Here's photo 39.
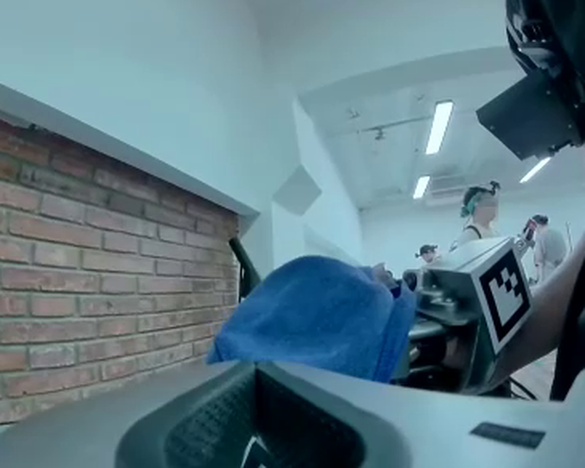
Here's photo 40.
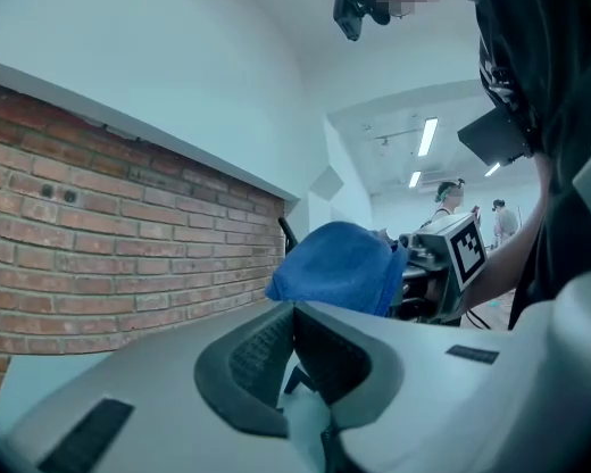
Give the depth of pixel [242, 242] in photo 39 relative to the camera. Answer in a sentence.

From where the picture was taken, pixel [242, 242] in photo 39 is about 1.123m away.

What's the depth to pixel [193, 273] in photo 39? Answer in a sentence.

Measured from the camera, pixel [193, 273] in photo 39 is 0.827m away.

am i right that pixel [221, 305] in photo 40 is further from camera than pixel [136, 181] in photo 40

yep

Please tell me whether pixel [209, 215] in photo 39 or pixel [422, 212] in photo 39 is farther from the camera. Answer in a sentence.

In terms of distance to the camera, between pixel [209, 215] in photo 39 and pixel [422, 212] in photo 39 the larger belongs to pixel [422, 212] in photo 39.

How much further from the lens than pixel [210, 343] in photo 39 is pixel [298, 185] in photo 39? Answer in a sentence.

From the camera, pixel [298, 185] in photo 39 is more distant than pixel [210, 343] in photo 39 by 0.360m.

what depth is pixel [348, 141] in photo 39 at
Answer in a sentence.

Measured from the camera, pixel [348, 141] in photo 39 is 3.896m away.

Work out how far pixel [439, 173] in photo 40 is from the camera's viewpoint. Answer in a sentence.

The camera sees pixel [439, 173] in photo 40 at a depth of 4.453m.

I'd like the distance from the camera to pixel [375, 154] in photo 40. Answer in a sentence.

The range from the camera to pixel [375, 154] in photo 40 is 3.775m.

